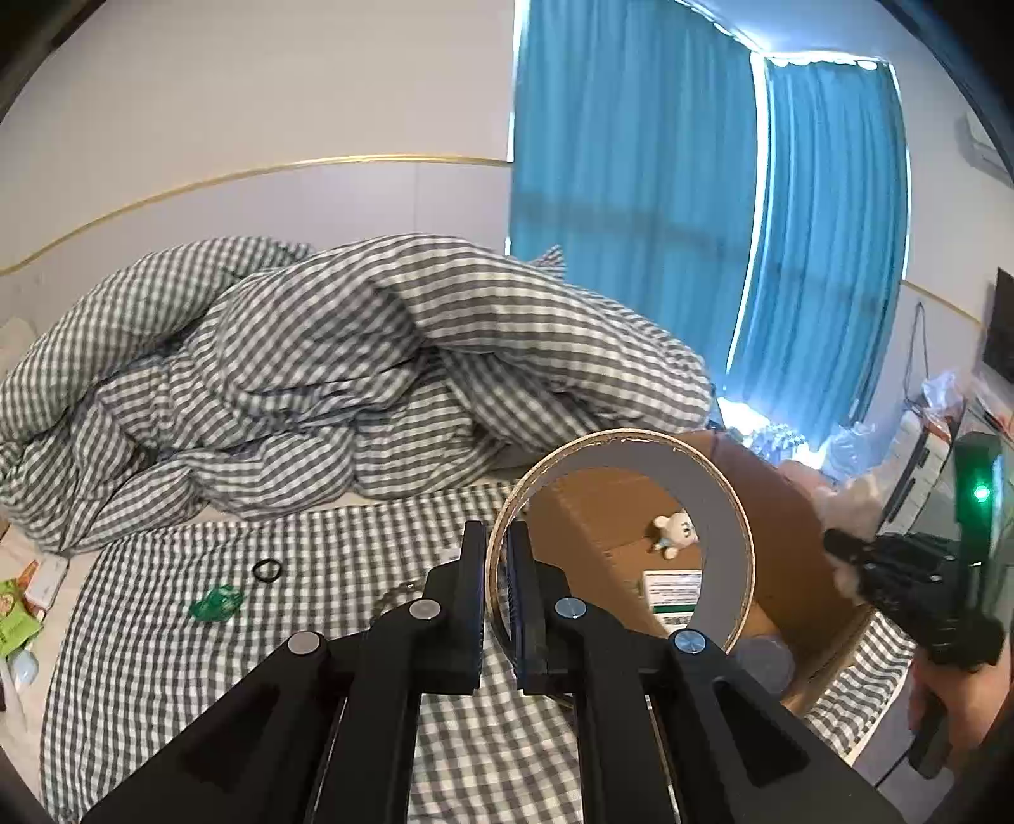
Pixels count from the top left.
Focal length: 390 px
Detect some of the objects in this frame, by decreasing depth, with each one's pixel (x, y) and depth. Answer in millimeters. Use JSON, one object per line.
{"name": "white plush toy", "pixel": [677, 530], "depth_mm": 428}
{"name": "cardboard box", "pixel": [594, 525], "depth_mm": 421}
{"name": "black hair tie", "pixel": [269, 570], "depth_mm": 408}
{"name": "checkered blanket", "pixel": [248, 378], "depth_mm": 407}
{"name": "green plastic wrapper", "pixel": [222, 601], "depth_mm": 324}

